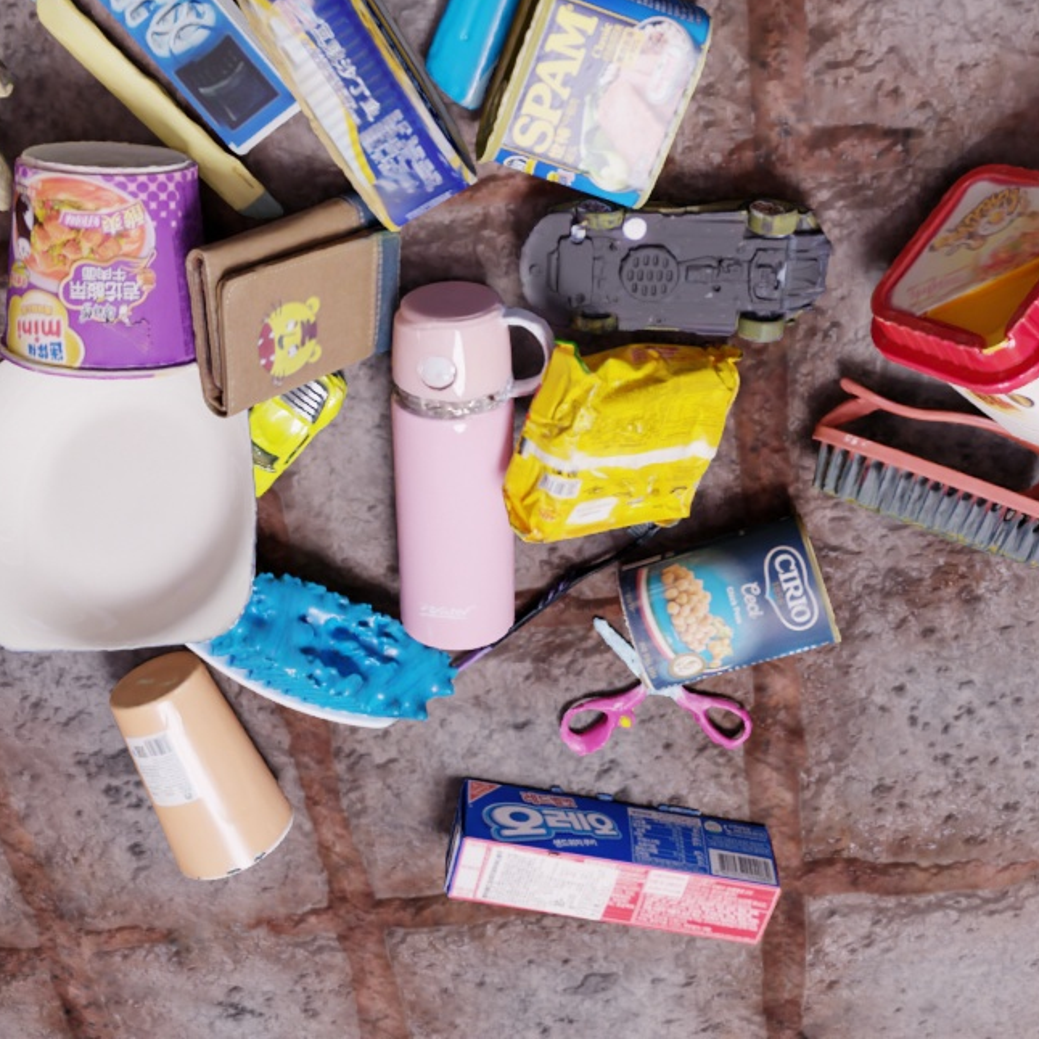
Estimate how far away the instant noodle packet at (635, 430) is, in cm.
76.9
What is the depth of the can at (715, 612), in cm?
83.2
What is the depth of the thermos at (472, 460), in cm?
79.3
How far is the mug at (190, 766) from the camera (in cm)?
89.2
